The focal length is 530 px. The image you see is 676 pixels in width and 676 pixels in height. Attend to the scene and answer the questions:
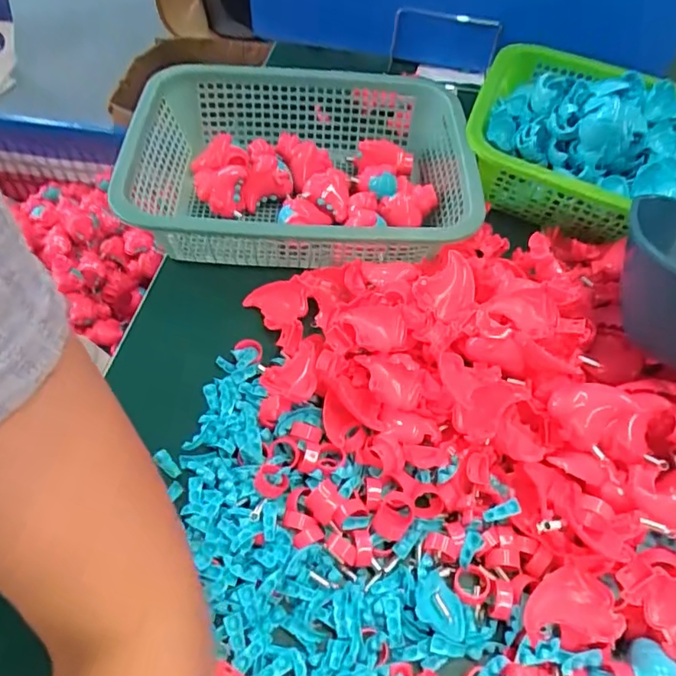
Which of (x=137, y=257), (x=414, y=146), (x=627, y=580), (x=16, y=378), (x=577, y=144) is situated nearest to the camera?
(x=16, y=378)

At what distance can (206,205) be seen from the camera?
22.43 inches

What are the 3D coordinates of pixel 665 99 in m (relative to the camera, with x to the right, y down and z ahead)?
(0.391, -0.285, 0.639)

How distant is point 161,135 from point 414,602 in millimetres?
521

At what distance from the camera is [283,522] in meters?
0.402

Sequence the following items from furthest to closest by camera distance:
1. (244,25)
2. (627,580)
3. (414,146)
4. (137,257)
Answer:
(244,25) > (137,257) > (414,146) > (627,580)

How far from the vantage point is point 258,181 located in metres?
0.581

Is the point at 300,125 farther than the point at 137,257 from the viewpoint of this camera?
No

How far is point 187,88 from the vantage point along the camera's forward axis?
604mm

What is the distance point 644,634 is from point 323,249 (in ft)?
1.295

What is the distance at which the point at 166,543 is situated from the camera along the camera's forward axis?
235 mm

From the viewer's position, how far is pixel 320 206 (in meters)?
0.562

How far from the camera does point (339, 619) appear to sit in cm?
37.1

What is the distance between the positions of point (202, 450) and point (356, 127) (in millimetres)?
419

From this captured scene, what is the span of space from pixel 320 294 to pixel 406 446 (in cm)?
18.1

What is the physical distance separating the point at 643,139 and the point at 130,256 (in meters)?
0.818

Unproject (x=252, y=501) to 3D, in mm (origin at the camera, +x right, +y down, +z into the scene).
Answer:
(-65, 125, 410)

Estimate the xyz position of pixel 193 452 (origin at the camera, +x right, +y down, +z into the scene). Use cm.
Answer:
(-11.9, 9.4, 44.1)

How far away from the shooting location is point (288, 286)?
1.705 ft

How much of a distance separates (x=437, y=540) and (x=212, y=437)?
197mm

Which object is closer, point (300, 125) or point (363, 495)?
point (363, 495)

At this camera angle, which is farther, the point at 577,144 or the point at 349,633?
the point at 577,144

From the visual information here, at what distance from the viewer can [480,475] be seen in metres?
0.408
